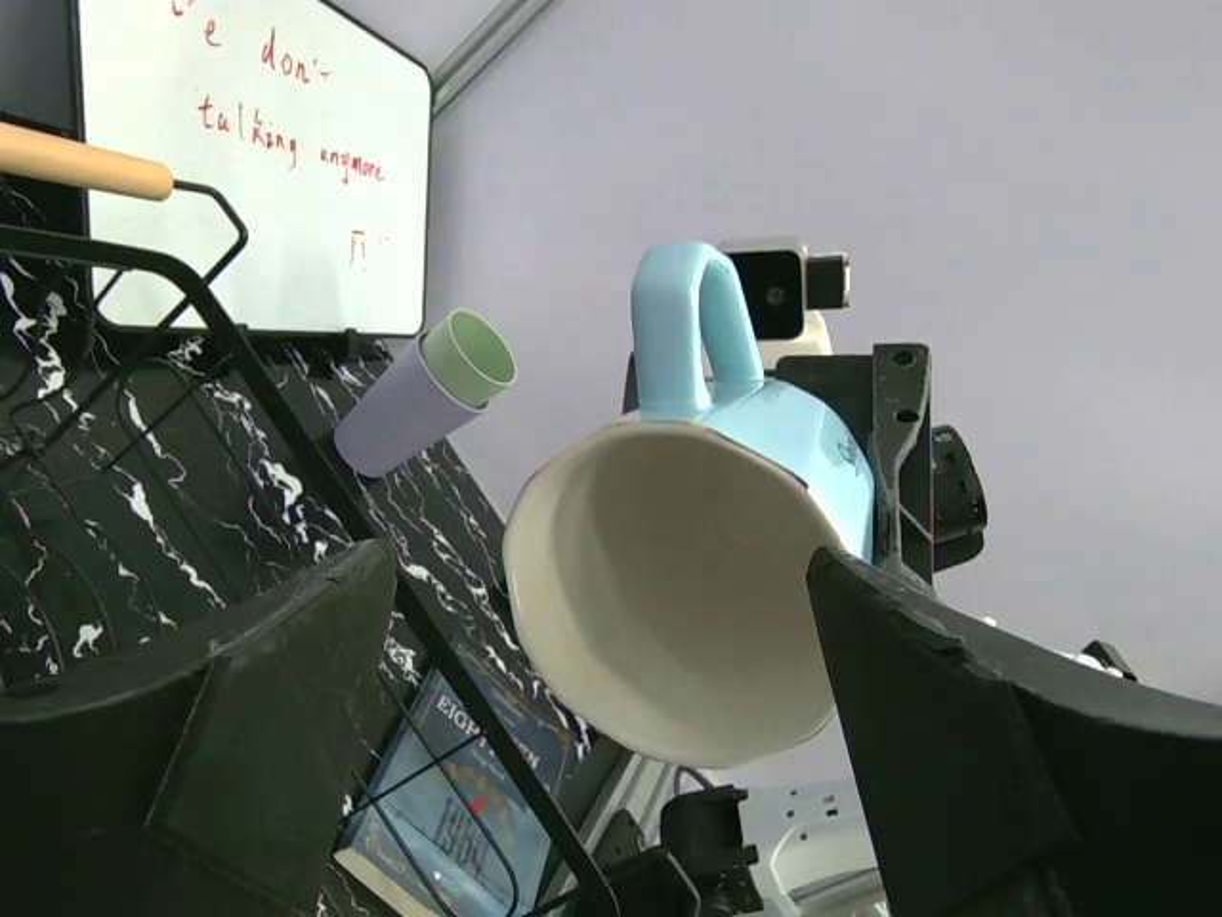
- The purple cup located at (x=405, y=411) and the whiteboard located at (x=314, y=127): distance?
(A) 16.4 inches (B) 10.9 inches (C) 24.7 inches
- (B)
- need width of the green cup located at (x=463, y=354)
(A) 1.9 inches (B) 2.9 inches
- (B)
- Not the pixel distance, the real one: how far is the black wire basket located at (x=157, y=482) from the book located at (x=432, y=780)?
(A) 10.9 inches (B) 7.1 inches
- (A)
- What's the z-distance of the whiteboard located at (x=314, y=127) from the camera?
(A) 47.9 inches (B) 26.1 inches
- (B)
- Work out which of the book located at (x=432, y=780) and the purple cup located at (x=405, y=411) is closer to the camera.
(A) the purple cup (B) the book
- (B)
